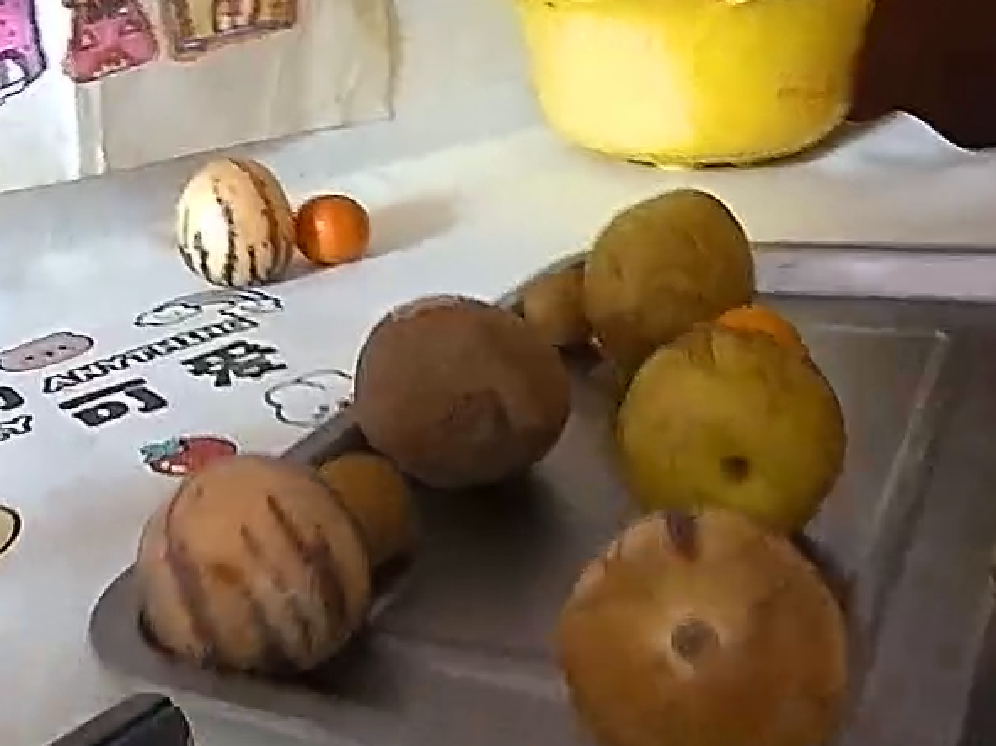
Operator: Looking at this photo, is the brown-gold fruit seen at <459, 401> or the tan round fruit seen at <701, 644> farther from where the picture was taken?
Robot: The brown-gold fruit
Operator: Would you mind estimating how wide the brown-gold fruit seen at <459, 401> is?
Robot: 6 cm
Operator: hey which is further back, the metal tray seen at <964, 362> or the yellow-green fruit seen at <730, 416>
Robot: The metal tray
